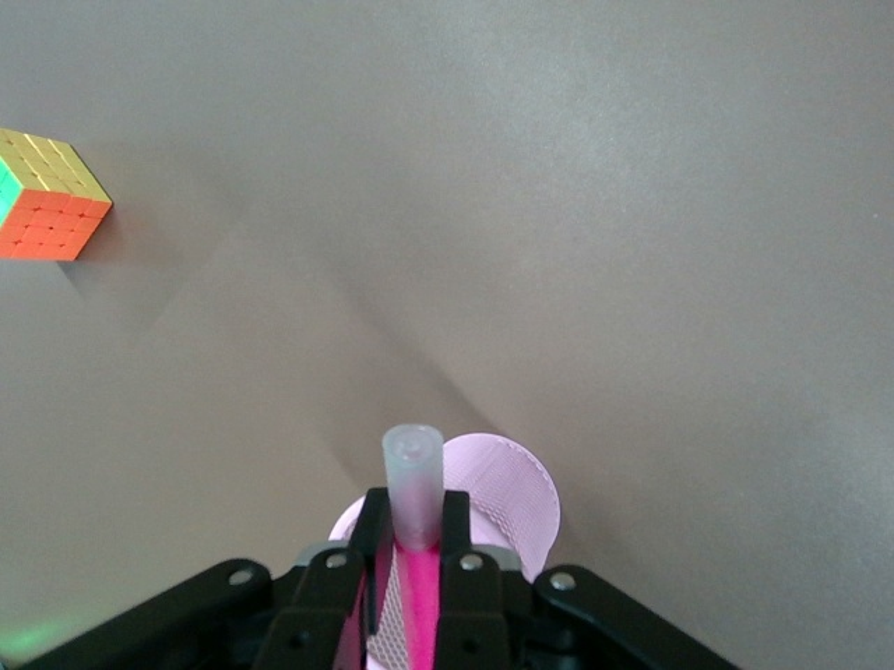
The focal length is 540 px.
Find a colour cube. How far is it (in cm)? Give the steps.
Position in the image: (49, 196)
Edge pixels: (56, 141), (56, 260)
Size in the image = 260 − 141 = 119 px
Physical size ≈ 8.0 cm
Depth = focal length × physical size ÷ size in the image = 540 × 8.0 ÷ 119 = 36.3 cm
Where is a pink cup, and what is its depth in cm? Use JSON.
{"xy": [510, 489], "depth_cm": 24.7}
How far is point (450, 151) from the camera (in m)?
0.288
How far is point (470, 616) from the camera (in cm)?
9.4
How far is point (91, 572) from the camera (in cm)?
42.1
